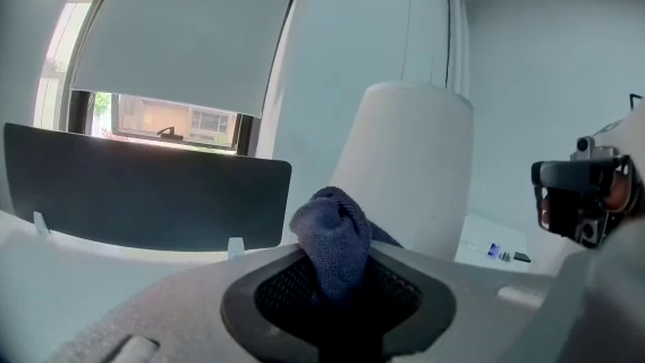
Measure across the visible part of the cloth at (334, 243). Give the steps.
True span ~ 3.9 cm
Edges: (313, 265), (363, 213)
Apparent span = sqrt((363 - 313)**2 + (265 - 213)**2) = 72 px
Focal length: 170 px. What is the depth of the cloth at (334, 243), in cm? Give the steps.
Distance from the camera = focal length * true span / apparent span = 170 * 3.9 / 72 = 9.2 cm
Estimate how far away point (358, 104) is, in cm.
61.5
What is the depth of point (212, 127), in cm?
71.3
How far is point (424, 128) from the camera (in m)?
0.118
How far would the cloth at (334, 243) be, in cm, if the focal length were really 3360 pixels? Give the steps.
Distance from the camera = focal length * true span / apparent span = 3360 * 3.9 / 72 = 182.0 cm
